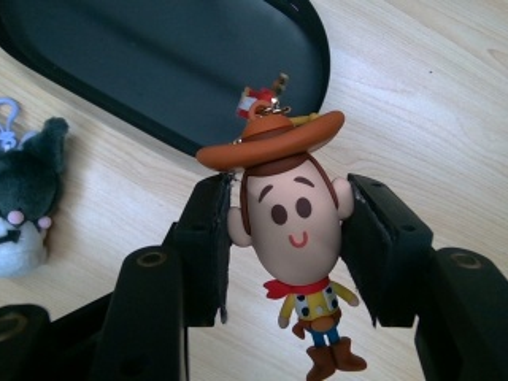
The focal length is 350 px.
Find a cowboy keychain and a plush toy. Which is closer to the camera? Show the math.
Cowboy keychain: pixel (294, 208), depth ≈ 8.9 cm
Plush toy: pixel (8, 181), depth ≈ 25.6 cm
Depths: 8.9 < 25.6
Closer: cowboy keychain
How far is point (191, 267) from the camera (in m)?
0.076
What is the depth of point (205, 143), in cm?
29.7
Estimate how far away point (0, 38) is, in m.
0.274
